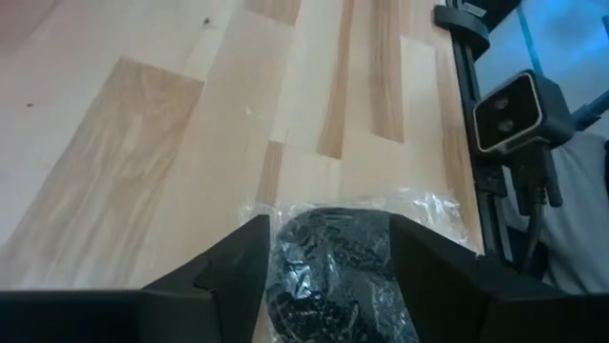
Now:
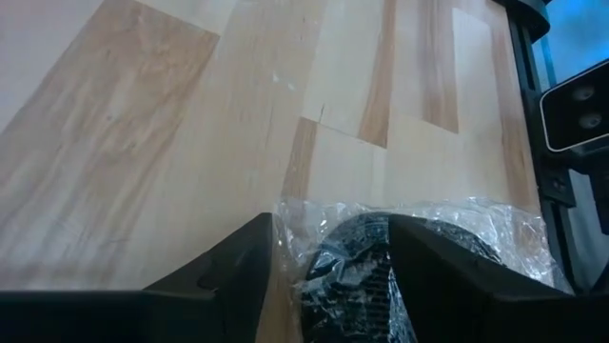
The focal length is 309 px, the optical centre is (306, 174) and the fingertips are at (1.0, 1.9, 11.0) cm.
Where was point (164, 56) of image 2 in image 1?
[162, 102]
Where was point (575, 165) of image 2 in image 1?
[503, 161]
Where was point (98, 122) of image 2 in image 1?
[118, 156]
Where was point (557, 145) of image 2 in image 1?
[485, 146]
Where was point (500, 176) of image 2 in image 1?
[440, 174]
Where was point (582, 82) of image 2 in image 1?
[501, 94]
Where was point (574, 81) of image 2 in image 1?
[495, 93]
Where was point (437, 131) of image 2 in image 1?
[385, 142]
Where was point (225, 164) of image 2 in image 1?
[214, 183]
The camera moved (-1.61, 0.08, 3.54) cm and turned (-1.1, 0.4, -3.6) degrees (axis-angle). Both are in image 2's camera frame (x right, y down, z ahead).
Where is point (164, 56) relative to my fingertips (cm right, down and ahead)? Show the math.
In image 1: (162, 102)
Lens distortion: small
Without the rotation = (162, 102) rotated by (1.1, -0.4, 3.6) degrees = (164, 86)
Shift in y = 86 - 56 = 30 px
Pixels from centre = 86 - 174 = -88 px
Depth = (focal length * move down - pixels from centre * move ahead) / shift = (309 * 0.08 - (-88) * 3.54) / 30 = (24.72 - (-311.52)) / 30 = 336.24 / 30 = 11.2 cm
Right of the camera = (x - centre x) * depth / focal length = (164 - 306) * 11.2 / 309 = -5.1 cm
Down from the camera = (y - centre y) * depth / focal length = (56 - 174) * 11.2 / 309 = -4.3 cm
Offset = (right, down, depth) - fingertips = (-5.1, -4.3, 11.2) - (1.0, 1.9, 11.0) = (-6.1, -6.2, 0.2) cm
Between the fingers? no
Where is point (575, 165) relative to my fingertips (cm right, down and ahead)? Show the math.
In image 1: (503, 161)
Lens distortion: small
Without the rotation = (503, 161) rotated by (1.1, -0.4, 3.6) degrees = (501, 167)
Shift in x = 501 - 575 = -74 px
Pixels from centre = 501 - 306 = 195 px
Depth = (focal length * move right - pixels from centre * move ahead) / shift = (309 * (-1.61) - 195 * 3.54) / (-74) = (-497.49 - 690.3) / (-74) = -1187.79 / (-74) = 16.1 cm
Right of the camera ~ 14.2 cm
Down from the camera ~ -0.5 cm
Offset = (right, down, depth) - fingertips = (14.2, -0.5, 16.1) - (1.0, 1.9, 11.0) = (13.2, -2.4, 5.1) cm
Between the fingers? no
